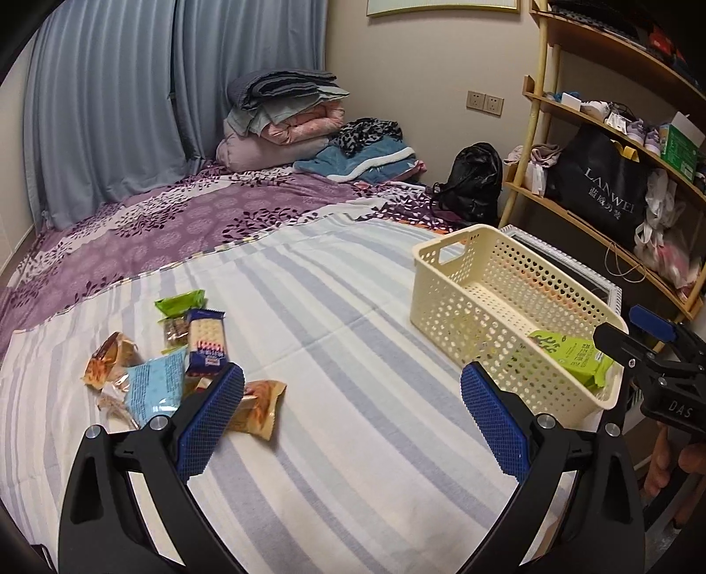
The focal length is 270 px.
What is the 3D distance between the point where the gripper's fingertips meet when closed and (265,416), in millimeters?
144

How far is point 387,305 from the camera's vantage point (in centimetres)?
38.7

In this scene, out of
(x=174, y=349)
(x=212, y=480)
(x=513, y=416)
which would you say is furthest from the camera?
(x=174, y=349)

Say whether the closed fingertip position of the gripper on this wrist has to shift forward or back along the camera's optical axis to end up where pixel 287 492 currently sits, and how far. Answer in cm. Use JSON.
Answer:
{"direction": "forward", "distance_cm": 5.6}

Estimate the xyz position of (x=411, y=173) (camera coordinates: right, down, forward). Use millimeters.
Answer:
(308, -579, 1244)

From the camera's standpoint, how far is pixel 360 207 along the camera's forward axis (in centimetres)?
91.9

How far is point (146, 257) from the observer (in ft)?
2.003

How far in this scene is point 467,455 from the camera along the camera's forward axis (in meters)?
0.215

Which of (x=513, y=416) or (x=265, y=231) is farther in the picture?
(x=265, y=231)

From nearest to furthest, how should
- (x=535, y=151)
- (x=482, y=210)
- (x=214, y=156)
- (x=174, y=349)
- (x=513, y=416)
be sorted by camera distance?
1. (x=513, y=416)
2. (x=174, y=349)
3. (x=535, y=151)
4. (x=482, y=210)
5. (x=214, y=156)

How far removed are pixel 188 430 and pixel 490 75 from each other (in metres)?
1.332

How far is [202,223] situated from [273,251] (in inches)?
16.78

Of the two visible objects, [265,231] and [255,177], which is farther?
[255,177]

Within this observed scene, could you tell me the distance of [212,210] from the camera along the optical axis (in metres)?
0.857

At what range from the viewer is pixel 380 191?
43.14 inches

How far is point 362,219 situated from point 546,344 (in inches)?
26.33

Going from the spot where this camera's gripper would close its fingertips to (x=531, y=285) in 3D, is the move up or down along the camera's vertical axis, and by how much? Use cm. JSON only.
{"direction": "up", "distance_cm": 4.1}

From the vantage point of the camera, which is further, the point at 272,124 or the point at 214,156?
the point at 214,156

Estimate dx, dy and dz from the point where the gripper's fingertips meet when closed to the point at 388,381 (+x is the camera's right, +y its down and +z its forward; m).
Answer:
(0.044, 0.068, 0.159)

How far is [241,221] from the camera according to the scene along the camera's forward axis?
31.27 inches

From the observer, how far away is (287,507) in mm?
175

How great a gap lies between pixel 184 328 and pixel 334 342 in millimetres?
199

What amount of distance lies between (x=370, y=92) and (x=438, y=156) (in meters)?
0.583

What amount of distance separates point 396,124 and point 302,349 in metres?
1.348

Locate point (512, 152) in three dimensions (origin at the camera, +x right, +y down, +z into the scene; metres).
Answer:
(0.578, -0.487, 0.750)

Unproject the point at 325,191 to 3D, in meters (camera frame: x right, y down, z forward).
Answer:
(-0.095, -0.385, 1.017)

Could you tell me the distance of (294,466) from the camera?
0.208 m
